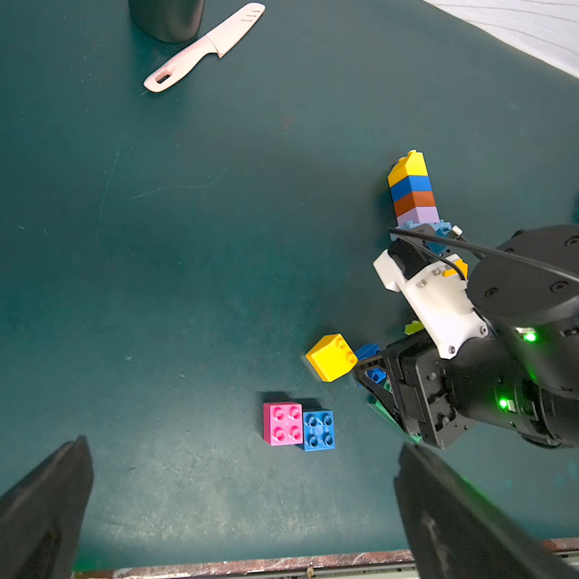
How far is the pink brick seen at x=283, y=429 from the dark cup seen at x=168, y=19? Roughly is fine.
Close to 39cm.
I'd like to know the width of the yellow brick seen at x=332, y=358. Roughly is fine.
About 4cm, judging by the image.
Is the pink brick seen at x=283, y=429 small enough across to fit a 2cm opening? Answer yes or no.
no
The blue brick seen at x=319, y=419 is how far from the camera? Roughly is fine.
31cm, roughly.
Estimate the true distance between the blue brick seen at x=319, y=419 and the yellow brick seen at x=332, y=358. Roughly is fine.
It's about 5cm.
